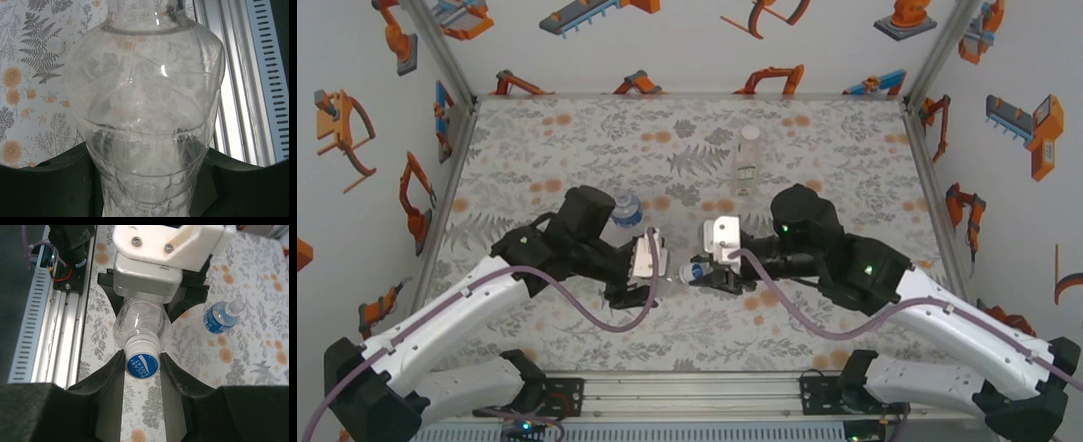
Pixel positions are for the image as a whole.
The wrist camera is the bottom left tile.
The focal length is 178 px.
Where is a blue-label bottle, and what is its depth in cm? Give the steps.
Pixel: (220, 317)
Edge pixels: (205, 327), (242, 302)
Span in pixels = √((242 − 205)² + (327 − 302)²) = 45 px
Physical span ≈ 9.3 cm
Depth = focal length × physical span ÷ span in pixels = 178 × 9.3 ÷ 45 = 36.8 cm
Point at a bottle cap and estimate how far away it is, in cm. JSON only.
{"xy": [142, 360], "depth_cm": 14.0}
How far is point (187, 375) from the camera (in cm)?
9.4
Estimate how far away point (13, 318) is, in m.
0.394
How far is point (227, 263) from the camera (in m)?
0.604
